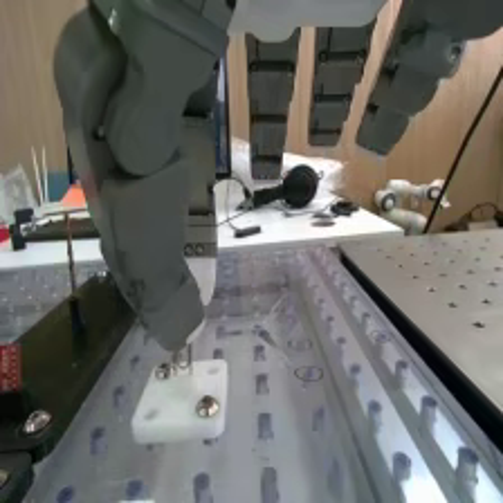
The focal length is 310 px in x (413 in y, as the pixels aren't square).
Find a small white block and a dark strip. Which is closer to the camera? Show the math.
Small white block: pixel (169, 421), depth ≈ 13.1 cm
Dark strip: pixel (84, 360), depth ≈ 17.2 cm
Comparison: 13.1 < 17.2
Closer to the camera: small white block
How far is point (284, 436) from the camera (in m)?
0.130
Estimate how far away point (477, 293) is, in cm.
23.2
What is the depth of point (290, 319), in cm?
21.6
